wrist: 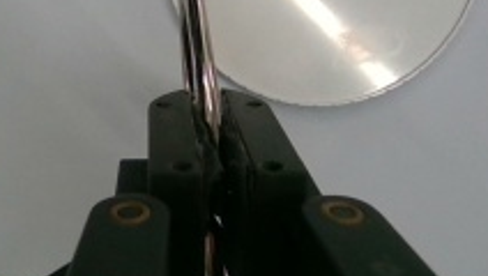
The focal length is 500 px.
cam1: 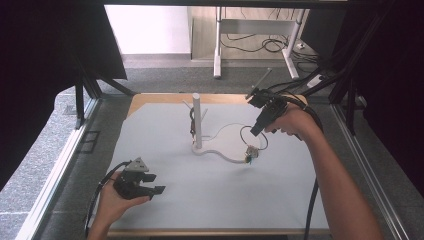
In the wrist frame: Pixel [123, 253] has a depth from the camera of 6.2 centimeters.
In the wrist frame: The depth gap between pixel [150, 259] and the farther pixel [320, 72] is 22.5 centimeters.
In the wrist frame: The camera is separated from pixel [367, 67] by 28.8 centimeters.
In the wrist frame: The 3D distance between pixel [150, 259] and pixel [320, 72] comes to 23.7 centimeters.
